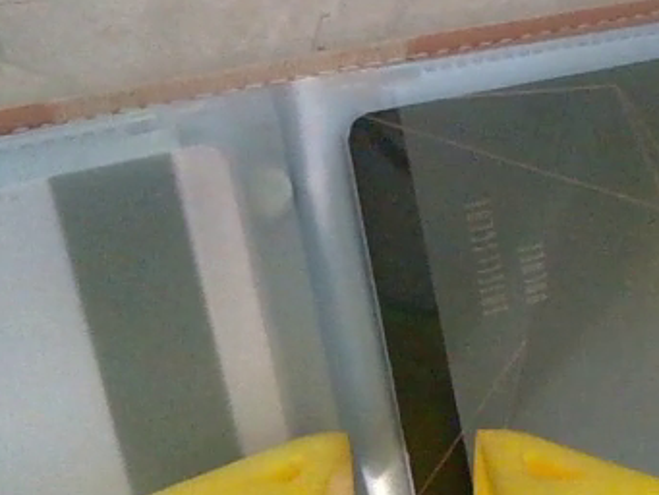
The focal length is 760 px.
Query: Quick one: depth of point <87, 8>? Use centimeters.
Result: 9 centimeters or so.
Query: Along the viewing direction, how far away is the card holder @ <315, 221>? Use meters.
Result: It's roughly 0.09 meters from the lens.
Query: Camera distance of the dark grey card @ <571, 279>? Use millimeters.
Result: About 96 millimeters.
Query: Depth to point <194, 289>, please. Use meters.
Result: 0.09 meters from the camera.
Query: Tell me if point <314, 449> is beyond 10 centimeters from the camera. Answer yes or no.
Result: No
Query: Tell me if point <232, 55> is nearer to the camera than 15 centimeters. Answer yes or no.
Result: Yes
